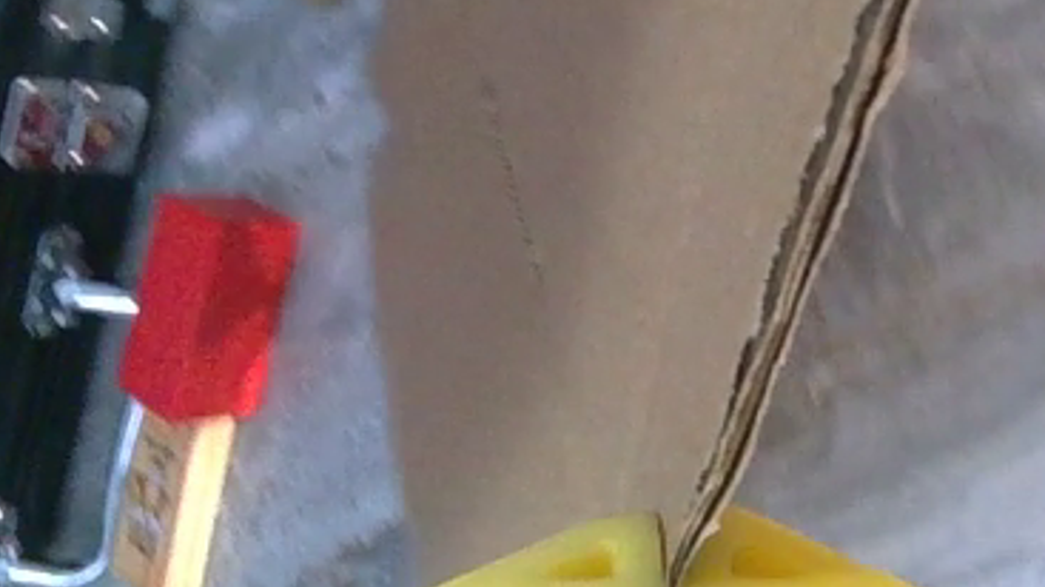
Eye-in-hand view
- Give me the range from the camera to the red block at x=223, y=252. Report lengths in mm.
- 312 mm
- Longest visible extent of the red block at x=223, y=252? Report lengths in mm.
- 64 mm
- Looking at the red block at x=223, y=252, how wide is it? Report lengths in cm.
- 3.9 cm
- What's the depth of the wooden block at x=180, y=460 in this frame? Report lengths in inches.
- 13.0 in
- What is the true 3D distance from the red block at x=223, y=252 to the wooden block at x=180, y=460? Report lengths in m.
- 0.069 m
